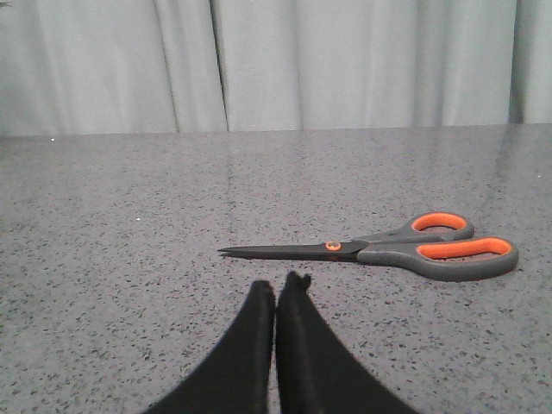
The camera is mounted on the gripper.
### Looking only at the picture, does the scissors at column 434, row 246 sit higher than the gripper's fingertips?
yes

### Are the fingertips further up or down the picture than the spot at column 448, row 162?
down

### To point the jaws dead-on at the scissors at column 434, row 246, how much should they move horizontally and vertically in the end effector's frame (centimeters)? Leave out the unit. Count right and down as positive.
(+11.1, +6.8)

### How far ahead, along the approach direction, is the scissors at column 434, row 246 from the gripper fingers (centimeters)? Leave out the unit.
16.3

